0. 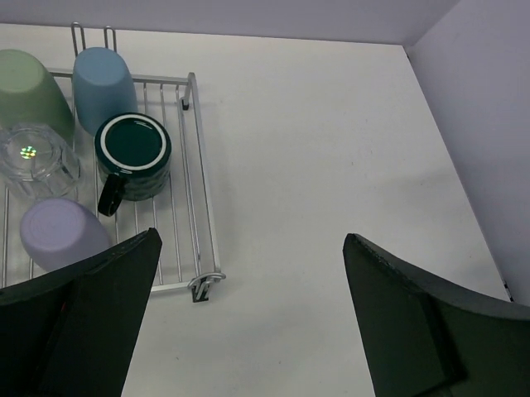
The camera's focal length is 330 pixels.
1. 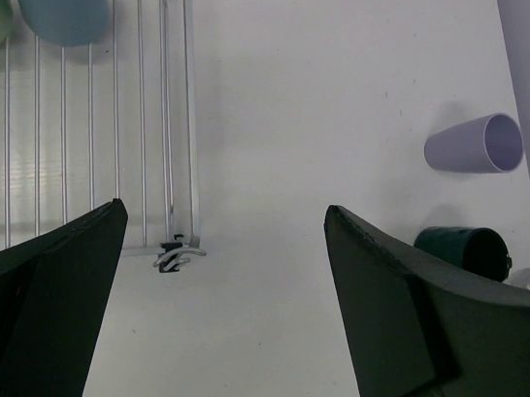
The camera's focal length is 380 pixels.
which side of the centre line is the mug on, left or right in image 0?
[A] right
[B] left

[B] left

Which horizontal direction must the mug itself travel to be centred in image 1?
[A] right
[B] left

[B] left

